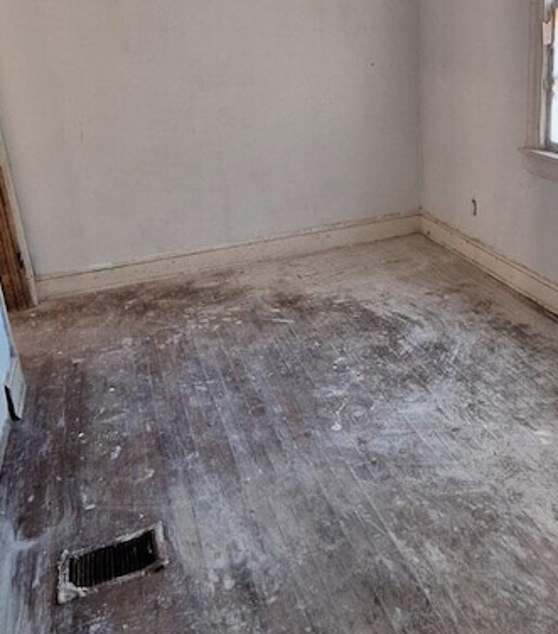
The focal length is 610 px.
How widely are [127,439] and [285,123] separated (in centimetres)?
215

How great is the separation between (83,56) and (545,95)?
7.95 ft

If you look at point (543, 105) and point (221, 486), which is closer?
point (221, 486)

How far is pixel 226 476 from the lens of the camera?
7.31 feet

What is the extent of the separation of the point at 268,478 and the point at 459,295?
1.66 metres

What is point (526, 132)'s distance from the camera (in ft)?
9.66

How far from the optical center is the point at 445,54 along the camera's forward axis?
345cm

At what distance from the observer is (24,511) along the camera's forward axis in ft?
7.11

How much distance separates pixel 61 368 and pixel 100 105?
1.47m

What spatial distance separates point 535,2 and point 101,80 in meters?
2.29

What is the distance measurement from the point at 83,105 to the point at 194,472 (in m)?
2.16

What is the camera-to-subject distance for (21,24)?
119 inches

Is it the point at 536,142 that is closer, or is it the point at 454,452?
the point at 454,452

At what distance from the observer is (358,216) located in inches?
160

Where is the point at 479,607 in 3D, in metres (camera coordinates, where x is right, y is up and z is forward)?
(0.53, -0.74, 1.69)

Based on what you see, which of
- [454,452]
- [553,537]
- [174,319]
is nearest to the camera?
[553,537]

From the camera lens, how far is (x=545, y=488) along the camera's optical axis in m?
2.04

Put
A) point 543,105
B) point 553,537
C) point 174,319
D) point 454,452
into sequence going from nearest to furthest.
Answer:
1. point 553,537
2. point 454,452
3. point 543,105
4. point 174,319

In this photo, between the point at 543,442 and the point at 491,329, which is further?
the point at 491,329

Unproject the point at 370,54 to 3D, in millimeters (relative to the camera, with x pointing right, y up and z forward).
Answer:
(582, 1674, 3641)

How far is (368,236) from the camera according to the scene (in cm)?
414

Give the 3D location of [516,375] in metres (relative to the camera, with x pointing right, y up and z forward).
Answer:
(1.02, -0.23, 2.62)

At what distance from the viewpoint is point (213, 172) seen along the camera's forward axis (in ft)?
12.0
